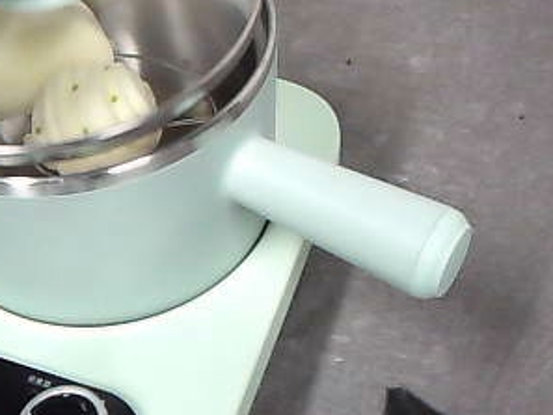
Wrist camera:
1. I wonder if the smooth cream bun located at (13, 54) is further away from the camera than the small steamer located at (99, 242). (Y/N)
Y
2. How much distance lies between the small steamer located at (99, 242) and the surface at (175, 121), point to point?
53 mm
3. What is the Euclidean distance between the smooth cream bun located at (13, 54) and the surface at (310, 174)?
139 mm
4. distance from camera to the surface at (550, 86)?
502 mm
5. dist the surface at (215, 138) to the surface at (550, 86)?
278 mm
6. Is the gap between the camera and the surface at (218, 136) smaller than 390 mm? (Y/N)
Y
